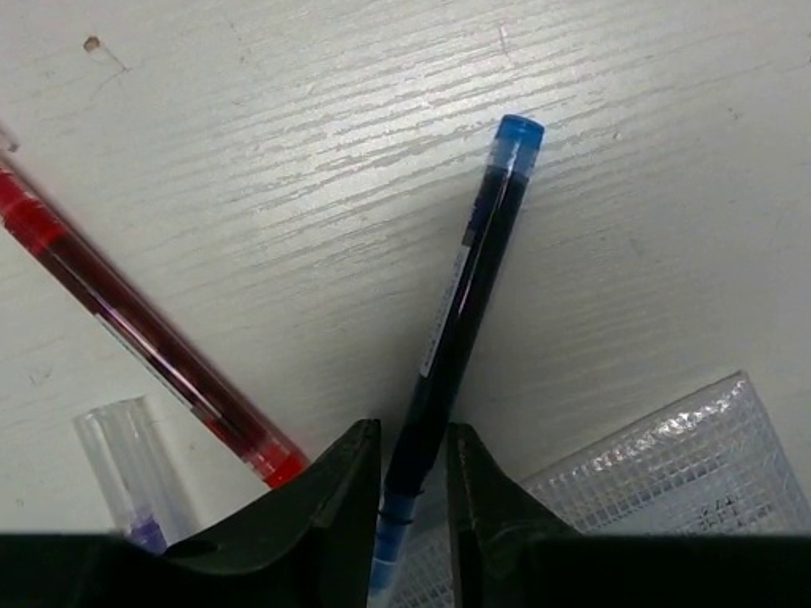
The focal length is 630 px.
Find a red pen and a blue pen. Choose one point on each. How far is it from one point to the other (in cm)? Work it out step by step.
Red pen: at (113, 307), depth ≈ 14.2 cm
Blue pen: at (470, 283), depth ≈ 13.7 cm
Offset in the image plane ≈ 8.2 cm
Depth offset = 14.2 − 13.7 = 0.5 cm
Total distance = √(offset in the image plane² + depth offset²) = √(8.2² + 0.5²) = 8.2 cm
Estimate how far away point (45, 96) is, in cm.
13.5
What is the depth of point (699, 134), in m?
0.13
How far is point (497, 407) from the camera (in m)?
0.15
